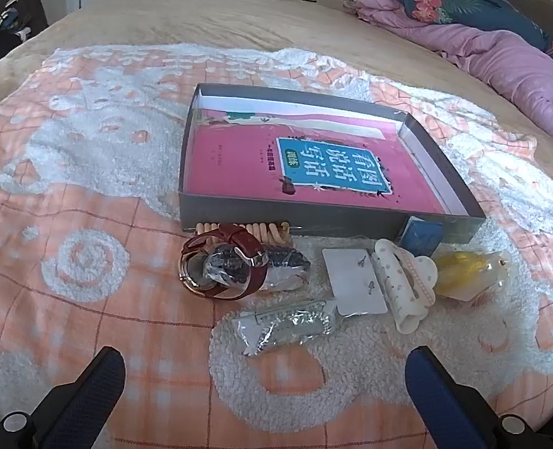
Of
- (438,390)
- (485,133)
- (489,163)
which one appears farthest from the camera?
(485,133)

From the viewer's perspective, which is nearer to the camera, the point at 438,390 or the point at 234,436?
the point at 438,390

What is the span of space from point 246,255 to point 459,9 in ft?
4.705

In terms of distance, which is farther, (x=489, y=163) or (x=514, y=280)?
(x=489, y=163)

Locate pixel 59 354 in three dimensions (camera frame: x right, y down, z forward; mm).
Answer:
(-140, 81, 178)

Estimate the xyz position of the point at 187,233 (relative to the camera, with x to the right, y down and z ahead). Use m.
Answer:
(-0.073, 0.007, 0.276)

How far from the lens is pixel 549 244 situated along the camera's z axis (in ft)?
1.224

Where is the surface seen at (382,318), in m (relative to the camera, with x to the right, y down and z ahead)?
(0.080, 0.069, 0.243)

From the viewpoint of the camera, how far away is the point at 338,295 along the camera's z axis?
0.800 ft

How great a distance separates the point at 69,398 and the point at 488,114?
2.964 ft

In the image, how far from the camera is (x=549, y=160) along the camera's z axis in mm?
645

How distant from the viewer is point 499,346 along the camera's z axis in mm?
237

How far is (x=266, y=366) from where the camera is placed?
208 millimetres

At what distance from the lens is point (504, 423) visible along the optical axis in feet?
0.196

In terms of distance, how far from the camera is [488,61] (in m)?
1.015

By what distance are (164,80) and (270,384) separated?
1.548 feet

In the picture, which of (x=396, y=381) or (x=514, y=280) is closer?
(x=396, y=381)

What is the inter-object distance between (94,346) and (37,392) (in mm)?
50

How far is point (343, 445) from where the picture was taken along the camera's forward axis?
183 mm

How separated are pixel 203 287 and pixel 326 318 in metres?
0.088

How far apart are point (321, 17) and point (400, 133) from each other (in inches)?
41.74

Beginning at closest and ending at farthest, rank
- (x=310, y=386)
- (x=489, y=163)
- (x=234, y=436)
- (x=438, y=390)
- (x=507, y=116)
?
(x=438, y=390), (x=234, y=436), (x=310, y=386), (x=489, y=163), (x=507, y=116)

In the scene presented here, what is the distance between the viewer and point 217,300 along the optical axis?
0.234m
